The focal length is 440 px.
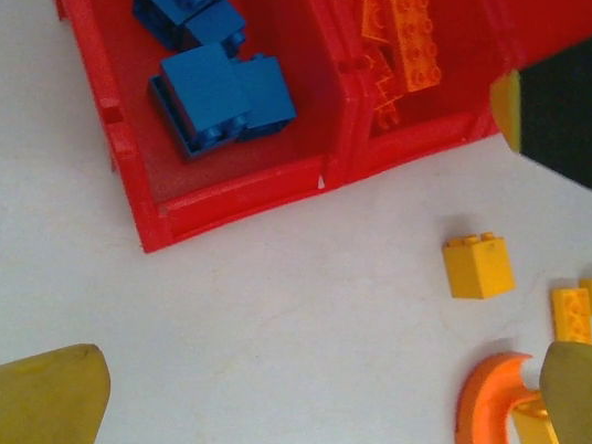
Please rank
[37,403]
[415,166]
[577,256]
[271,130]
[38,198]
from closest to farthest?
1. [37,403]
2. [38,198]
3. [271,130]
4. [415,166]
5. [577,256]

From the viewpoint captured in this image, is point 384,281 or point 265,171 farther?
point 384,281

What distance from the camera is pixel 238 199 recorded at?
23.0cm

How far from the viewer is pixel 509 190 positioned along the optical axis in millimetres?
355

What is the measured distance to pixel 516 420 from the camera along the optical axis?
322mm

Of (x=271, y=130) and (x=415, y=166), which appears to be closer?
(x=271, y=130)

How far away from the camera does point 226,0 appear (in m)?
0.247

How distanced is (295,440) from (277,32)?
0.243 m

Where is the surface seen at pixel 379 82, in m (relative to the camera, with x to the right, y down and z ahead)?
(0.057, -0.095, 0.290)

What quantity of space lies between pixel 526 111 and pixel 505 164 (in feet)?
0.675

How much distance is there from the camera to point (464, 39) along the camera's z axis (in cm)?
28.1

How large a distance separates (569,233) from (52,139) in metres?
0.403

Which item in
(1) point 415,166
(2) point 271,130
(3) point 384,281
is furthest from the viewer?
(1) point 415,166

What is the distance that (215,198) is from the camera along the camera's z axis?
222 mm

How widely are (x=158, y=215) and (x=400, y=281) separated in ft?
0.574

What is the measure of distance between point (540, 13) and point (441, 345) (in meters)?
0.282

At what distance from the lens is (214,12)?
243mm

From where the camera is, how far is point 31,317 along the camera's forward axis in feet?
0.738

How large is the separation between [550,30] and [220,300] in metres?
0.337

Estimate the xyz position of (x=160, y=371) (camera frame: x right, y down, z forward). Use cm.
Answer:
(-7.4, 8.2, 24.3)

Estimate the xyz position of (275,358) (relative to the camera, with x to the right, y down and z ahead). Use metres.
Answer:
(-0.012, 0.082, 0.266)

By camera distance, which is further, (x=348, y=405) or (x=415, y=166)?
(x=415, y=166)

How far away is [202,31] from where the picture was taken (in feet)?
0.787
